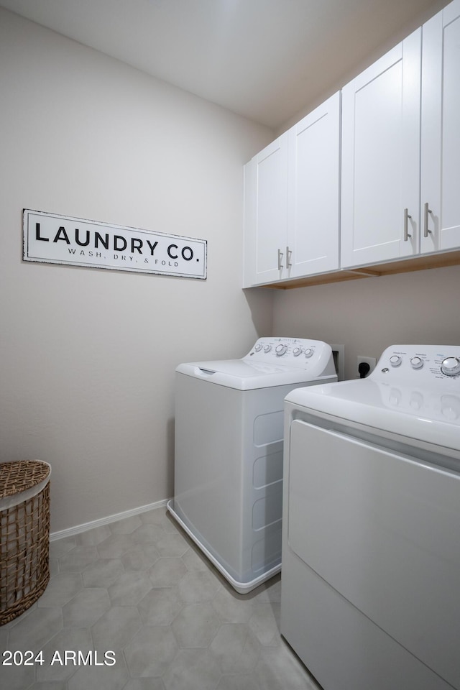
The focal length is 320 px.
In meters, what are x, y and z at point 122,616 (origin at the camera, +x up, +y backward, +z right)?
(-1.04, -1.25, -0.41)

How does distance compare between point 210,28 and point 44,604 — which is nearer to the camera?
point 44,604

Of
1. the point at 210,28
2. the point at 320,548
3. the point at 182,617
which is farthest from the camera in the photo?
the point at 210,28

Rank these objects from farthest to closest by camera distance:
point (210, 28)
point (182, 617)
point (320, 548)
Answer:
point (210, 28) > point (182, 617) > point (320, 548)

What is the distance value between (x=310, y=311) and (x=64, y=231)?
1485mm

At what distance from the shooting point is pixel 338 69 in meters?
1.79

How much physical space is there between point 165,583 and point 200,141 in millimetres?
2419

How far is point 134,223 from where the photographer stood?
1846 millimetres

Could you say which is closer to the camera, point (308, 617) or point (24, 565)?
point (308, 617)

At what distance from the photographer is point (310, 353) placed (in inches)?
66.3

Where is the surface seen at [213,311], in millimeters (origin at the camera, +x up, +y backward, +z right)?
(223, -2162, -113)

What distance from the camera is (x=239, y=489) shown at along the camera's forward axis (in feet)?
4.38

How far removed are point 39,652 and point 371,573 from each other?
1.14 m

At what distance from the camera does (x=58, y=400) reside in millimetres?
1676

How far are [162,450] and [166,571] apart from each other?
0.66 meters

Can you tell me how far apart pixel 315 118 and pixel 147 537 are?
7.64 feet

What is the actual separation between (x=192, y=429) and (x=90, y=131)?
1.65 metres

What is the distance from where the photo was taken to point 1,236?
4.96ft

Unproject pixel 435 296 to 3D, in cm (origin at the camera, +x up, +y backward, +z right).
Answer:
(22, -145, 92)

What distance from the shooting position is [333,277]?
1.80m

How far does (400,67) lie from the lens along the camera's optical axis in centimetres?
125

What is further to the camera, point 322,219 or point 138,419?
point 138,419

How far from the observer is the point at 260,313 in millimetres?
2393
